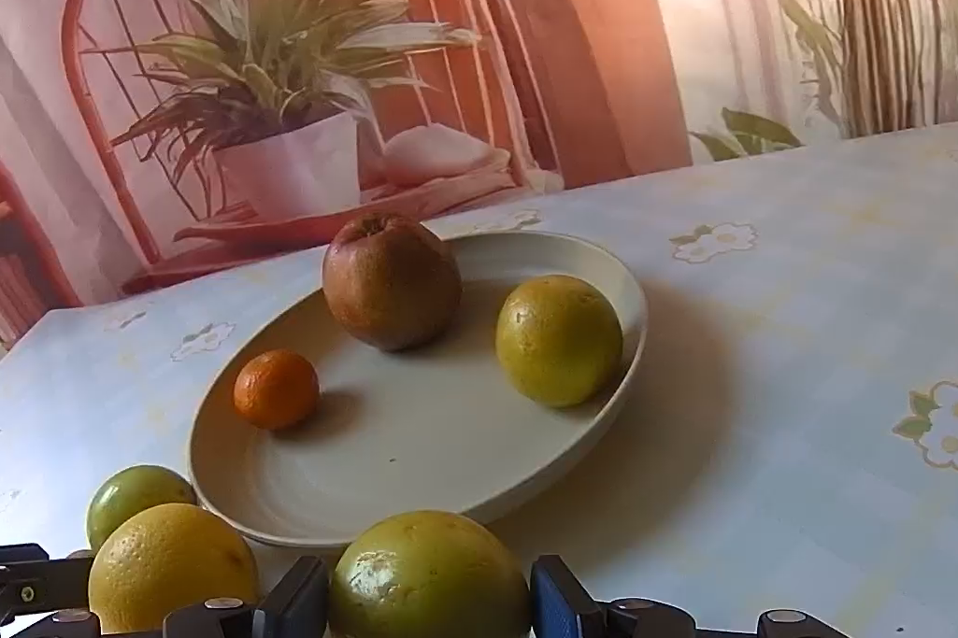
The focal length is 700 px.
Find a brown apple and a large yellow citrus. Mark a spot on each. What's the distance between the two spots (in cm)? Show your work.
Brown apple: at (392, 285), depth: about 29.7 cm
Large yellow citrus: at (173, 555), depth: about 19.4 cm
Gap across the image: about 11.3 cm
Depth gap = 29.7 - 19.4 = 10.3 cm
Total distance = sqrt(gap across the image^2 + depth gap^2) = sqrt(11.3^2 + 10.3^2) = 15.3 cm
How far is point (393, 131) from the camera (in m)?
0.533
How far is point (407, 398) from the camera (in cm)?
29.5
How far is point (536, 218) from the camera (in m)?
0.406
